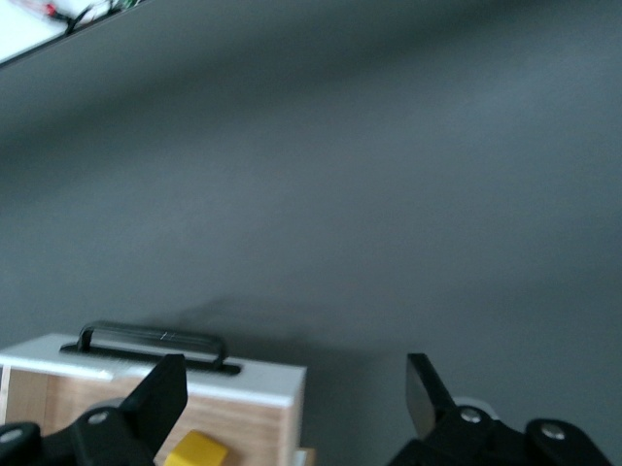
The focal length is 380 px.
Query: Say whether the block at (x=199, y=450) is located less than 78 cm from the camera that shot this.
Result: Yes
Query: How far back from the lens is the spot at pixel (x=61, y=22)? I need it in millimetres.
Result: The estimated depth of the spot at pixel (x=61, y=22) from the camera is 534 mm.
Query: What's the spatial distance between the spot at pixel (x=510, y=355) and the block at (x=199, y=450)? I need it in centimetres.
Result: In the real scene, the spot at pixel (x=510, y=355) and the block at (x=199, y=450) are separated by 40.3 cm, point to point.
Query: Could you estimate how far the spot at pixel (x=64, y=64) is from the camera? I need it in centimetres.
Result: Looking through the camera, the spot at pixel (x=64, y=64) is about 53.8 cm away.
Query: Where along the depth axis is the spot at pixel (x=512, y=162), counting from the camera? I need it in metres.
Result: The camera is separated from the spot at pixel (x=512, y=162) by 0.471 m.
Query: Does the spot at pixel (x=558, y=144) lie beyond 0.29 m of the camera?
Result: Yes
